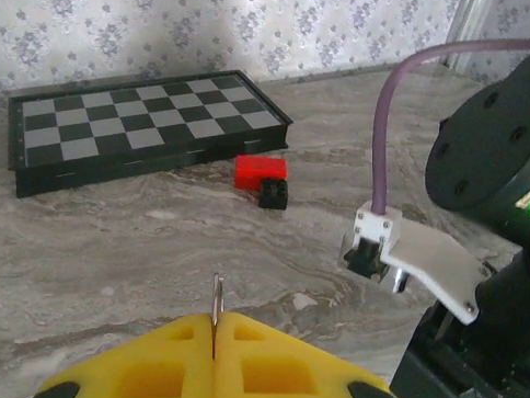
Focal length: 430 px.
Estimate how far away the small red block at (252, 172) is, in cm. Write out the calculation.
Physical size ~ 5.9 cm
Edges: (235, 171), (286, 176)
Size in pixels = sqrt((286 - 235)**2 + (176 - 171)**2) = 51 px
Distance = focal length * physical size / size in pixels = 430 * 5.9 / 51 = 49.7 cm
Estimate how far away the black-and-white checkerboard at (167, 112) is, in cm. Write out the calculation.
Physical size ~ 32.5 cm
Edges: (22, 135), (260, 99)
Size in pixels = sqrt((260 - 22)**2 + (135 - 99)**2) = 241 px
Distance = focal length * physical size / size in pixels = 430 * 32.5 / 241 = 58.0 cm
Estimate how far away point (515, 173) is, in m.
0.145
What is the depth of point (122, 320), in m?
0.371
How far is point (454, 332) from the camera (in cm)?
21.1
